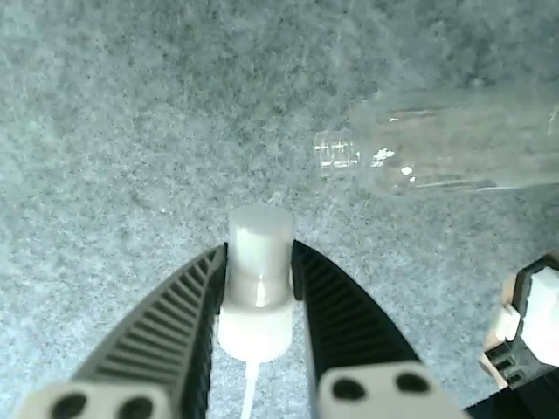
[request] Which is farther out, the point at (477, 388) or the point at (355, 126)? Use a full sentence.
[reply] For the point at (477, 388) versus the point at (355, 126), the deeper object is the point at (477, 388).
[request] Which is farther out, the point at (430, 206) or the point at (172, 69)? Use a full sentence.
[reply] For the point at (430, 206) versus the point at (172, 69), the deeper object is the point at (430, 206).
[request] Which is farther out, the point at (117, 241) or the point at (323, 291)? Use a full sentence.
[reply] For the point at (117, 241) versus the point at (323, 291), the deeper object is the point at (117, 241).
[request] How far off is the point at (117, 241) from the point at (355, 126)? Use a full sentence.
[reply] A straight line from the point at (355, 126) to the point at (117, 241) would be 4.9in long.
[request] What is the true 3D distance from the point at (477, 388) to the point at (323, 291)? Use a full sentence.
[reply] The segment joining the point at (477, 388) and the point at (323, 291) has a length of 9.6in.
[request] From this vantage point, how far off is the point at (425, 45)? Use a full sentence.
[reply] The point at (425, 45) sits 6.5in from the camera.
[request] Find the real distance, not the image one, between the point at (172, 69) and the point at (430, 206). Use a full sentence.
[reply] The estimated distance from the point at (430, 206) to the point at (172, 69) is 5.5in.
